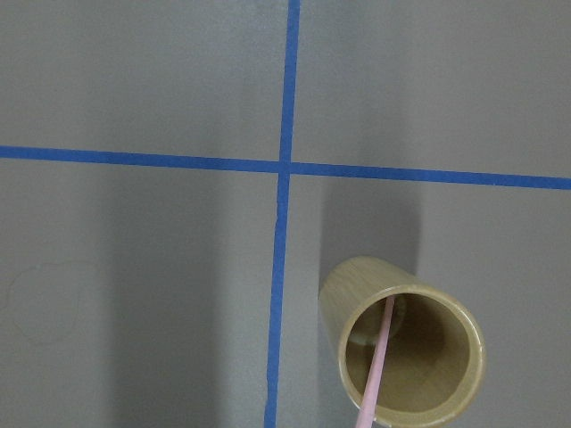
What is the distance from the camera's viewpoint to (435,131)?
1.156ft

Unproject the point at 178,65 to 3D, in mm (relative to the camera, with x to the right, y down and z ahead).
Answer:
(-90, -124, 346)

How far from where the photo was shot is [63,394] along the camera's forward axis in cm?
34.9

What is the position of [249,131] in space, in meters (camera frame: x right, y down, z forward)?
(-0.031, -0.069, 0.349)

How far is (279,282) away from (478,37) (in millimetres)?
269

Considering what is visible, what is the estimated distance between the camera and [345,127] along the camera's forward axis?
0.351m

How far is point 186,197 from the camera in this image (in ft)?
1.144

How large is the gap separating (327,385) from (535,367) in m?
0.182

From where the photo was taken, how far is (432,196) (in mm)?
353

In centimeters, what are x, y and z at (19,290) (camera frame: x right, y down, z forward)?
(-22.5, 6.5, 34.7)

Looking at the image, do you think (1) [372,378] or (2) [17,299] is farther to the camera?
(2) [17,299]

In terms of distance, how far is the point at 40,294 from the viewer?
1.138 feet

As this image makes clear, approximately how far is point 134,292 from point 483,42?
0.365 m

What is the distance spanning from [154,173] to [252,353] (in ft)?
0.571

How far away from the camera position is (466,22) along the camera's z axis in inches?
13.82

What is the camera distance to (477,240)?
35.5cm

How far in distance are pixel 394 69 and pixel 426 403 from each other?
25.8 cm

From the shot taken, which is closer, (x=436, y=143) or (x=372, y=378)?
(x=372, y=378)

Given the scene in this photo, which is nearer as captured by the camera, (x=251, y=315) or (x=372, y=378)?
(x=372, y=378)

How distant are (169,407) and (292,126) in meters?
0.260

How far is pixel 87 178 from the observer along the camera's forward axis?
1.136 ft
